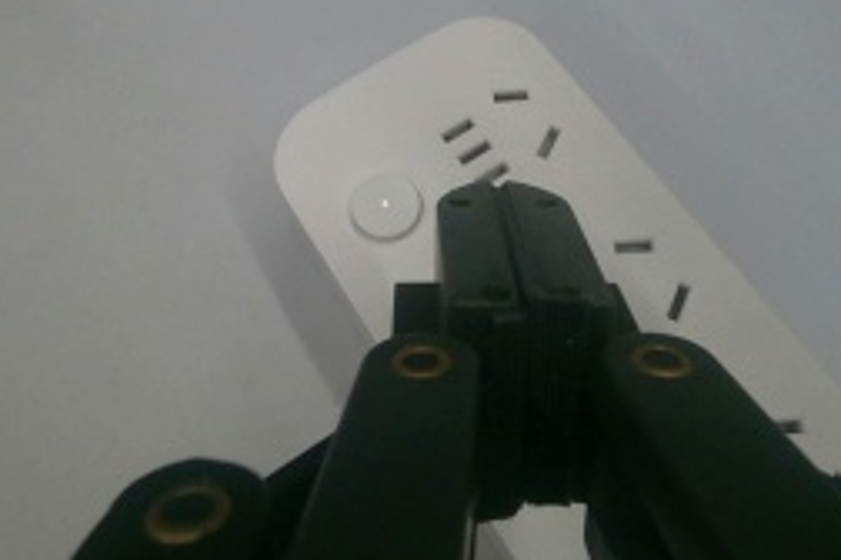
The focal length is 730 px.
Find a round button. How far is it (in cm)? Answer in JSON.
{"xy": [388, 205], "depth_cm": 14.9}
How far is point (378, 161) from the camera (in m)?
0.154
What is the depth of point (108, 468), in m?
0.161
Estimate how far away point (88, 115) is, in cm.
19.7
